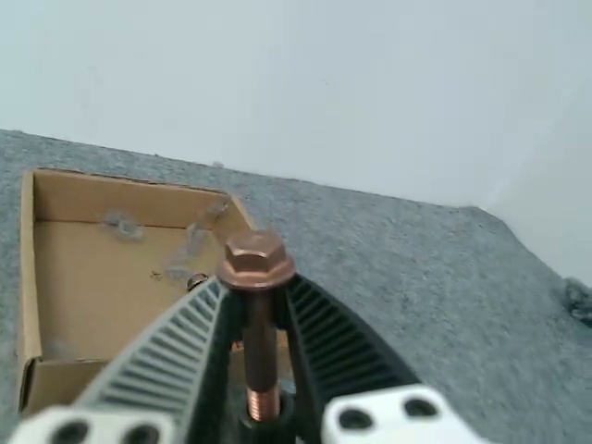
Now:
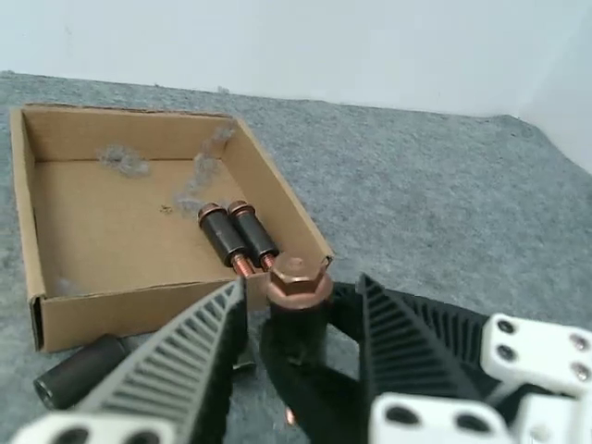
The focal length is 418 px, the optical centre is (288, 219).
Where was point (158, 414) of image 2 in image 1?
on the gripper
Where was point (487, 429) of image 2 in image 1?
on the gripper
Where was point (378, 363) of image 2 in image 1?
on the gripper
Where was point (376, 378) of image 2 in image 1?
on the gripper
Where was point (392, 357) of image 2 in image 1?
on the gripper
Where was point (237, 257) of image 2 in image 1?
hidden
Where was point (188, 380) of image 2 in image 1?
on the gripper
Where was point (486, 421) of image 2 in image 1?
on the gripper
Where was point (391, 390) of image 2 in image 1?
on the gripper
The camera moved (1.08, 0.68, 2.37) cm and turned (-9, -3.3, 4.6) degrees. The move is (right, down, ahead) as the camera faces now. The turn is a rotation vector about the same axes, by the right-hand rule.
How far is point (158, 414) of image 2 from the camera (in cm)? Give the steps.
Match in image 1: it moves with the camera, so can't triangulate
Estimated depth ≈ 7.7 cm
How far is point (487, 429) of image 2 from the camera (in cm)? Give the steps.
Match in image 1: it moves with the camera, so can't triangulate
Estimated depth ≈ 6.8 cm
